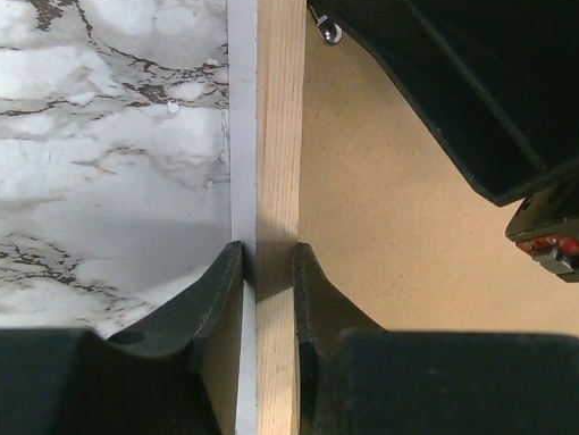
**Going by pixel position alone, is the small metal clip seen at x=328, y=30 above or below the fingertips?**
above

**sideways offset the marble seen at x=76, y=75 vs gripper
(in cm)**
4.9 left

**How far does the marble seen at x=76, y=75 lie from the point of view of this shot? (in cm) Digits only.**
11.6

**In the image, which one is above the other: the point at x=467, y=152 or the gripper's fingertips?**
the point at x=467, y=152

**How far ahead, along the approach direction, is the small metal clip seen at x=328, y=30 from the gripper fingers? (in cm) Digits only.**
4.5

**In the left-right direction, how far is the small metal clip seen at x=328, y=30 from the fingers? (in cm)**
1.9 right

